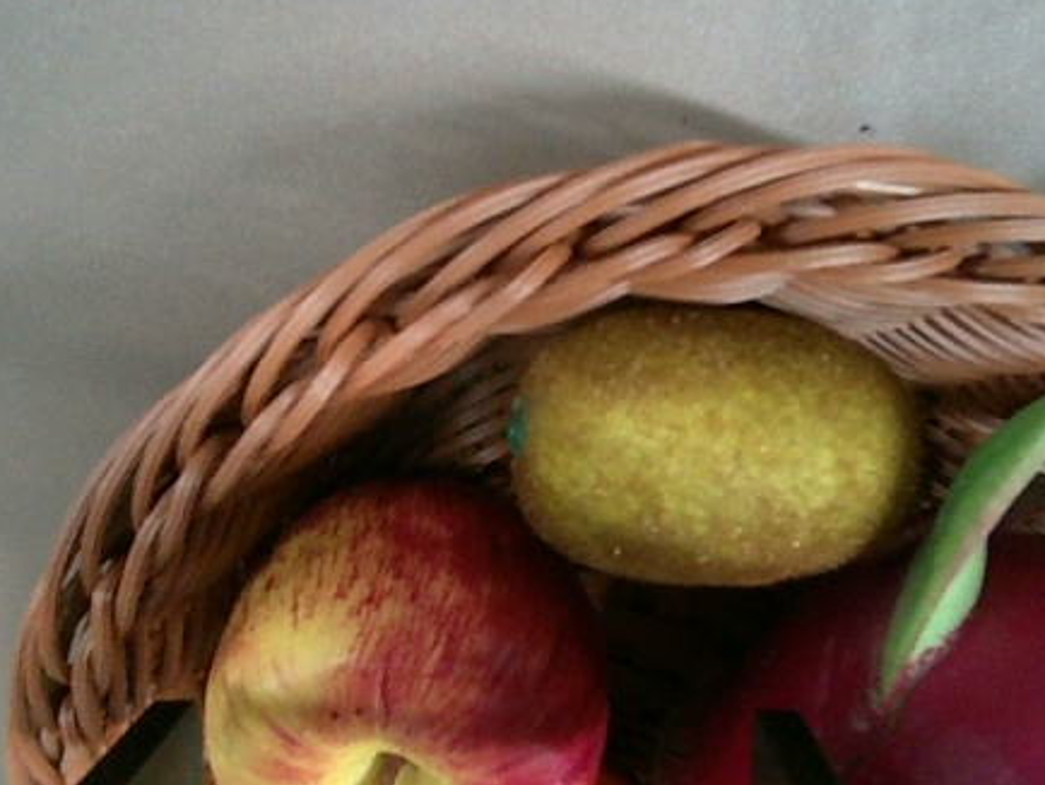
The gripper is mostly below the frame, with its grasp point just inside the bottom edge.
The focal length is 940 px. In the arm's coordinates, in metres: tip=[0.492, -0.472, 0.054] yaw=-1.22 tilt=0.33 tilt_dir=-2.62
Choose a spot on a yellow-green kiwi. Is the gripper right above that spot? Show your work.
Yellow-green kiwi: pixel (713, 444)
Spot straight below the gripper: (478, 762)
Offset right in the image ≈ 0.037 m
Offset up in the image ≈ 0.063 m
Image right, in the arm's axes = (cos(yaw), sin(yaw)) = (cos(-1.22), sin(-1.22)) = (0.344, -0.939)
Image up, in the arm's axes = (-sin(yaw), cos(yaw)) = (0.939, 0.344)
Move = offset right * image right + offset up * image up = 0.037 * (0.344, -0.939) + 0.063 * (0.939, 0.344) = (0.072, -0.013) m
New position = tip + move = (0.492, -0.472) + (0.072, -0.013) = (0.564, -0.485) m
Distance to move = sqrt(0.072^2 + (-0.013)^2) = 0.073 m
Lined up (within 0.02 m)? 0.073 >= 0.02, so no
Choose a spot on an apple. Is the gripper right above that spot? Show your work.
Apple: pixel (403, 685)
Spot straight below the gripper: (478, 762)
Offset right in the image ≈ -0.010 m
Offset up in the image ≈ 0.027 m
Image right, in the arm's axes = (cos(yaw), sin(yaw)) = (cos(-1.22), sin(-1.22)) = (0.344, -0.939)
Image up, in the arm's axes = (-sin(yaw), cos(yaw)) = (0.939, 0.344)
Move = offset right * image right + offset up * image up = -0.010 * (0.344, -0.939) + 0.027 * (0.939, 0.344) = (0.022, 0.019) m
New position = tip + move = (0.492, -0.472) + (0.022, 0.019) = (0.514, -0.453) m
Distance to move = sqrt(0.022^2 + 0.019^2) = 0.029 m
Lined up (within 0.02 m)? 0.029 >= 0.02, so no
